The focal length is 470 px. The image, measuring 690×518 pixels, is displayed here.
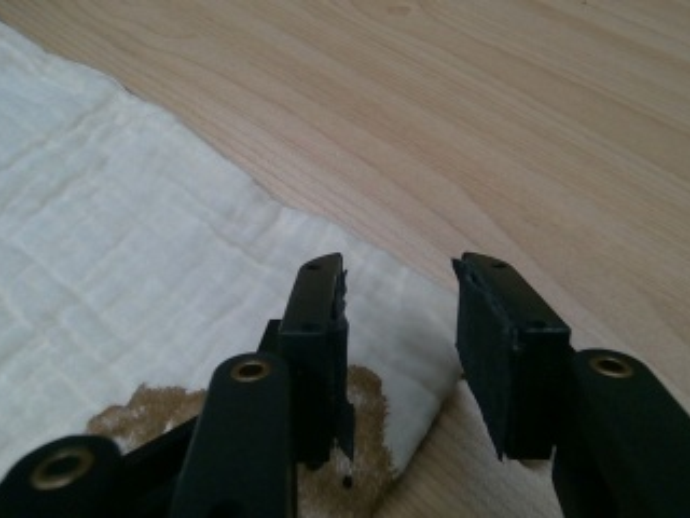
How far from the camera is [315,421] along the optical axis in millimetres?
74

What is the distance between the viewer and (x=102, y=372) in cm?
12.5

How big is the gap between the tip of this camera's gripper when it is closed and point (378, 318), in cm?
1.9

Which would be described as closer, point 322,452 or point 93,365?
point 322,452

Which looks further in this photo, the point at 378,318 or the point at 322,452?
the point at 378,318

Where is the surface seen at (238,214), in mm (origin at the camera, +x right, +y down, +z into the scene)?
(-33, -14, 147)

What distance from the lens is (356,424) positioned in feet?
0.375

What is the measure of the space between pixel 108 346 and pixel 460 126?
0.129 metres

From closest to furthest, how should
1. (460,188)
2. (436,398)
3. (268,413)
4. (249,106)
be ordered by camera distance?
(268,413) < (436,398) < (460,188) < (249,106)

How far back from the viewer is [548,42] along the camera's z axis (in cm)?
18.0

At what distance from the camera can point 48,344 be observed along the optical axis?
0.129m

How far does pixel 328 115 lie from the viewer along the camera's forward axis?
0.166 m

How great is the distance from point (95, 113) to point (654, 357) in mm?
196

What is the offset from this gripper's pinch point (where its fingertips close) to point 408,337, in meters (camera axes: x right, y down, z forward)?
(0.004, 0.014, 0.012)

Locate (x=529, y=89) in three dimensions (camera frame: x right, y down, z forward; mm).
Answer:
(67, -62, 168)

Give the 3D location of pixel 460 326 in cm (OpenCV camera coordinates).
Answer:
(2.3, 1.4, 9.3)

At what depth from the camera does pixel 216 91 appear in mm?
175

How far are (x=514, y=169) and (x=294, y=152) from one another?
0.238ft

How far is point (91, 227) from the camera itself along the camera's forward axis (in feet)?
0.484

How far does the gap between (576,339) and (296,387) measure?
0.277 ft

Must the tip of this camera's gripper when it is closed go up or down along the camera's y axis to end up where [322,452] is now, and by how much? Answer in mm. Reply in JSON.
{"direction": "down", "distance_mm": 24}

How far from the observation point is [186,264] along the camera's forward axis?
0.457 ft

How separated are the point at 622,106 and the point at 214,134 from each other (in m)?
0.144

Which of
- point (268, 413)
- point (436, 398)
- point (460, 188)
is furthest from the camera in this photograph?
point (460, 188)

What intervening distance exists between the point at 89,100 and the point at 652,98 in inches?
8.09

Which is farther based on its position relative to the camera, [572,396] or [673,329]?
[673,329]

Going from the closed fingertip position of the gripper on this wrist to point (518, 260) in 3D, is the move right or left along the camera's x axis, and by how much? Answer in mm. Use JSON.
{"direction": "right", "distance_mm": 37}
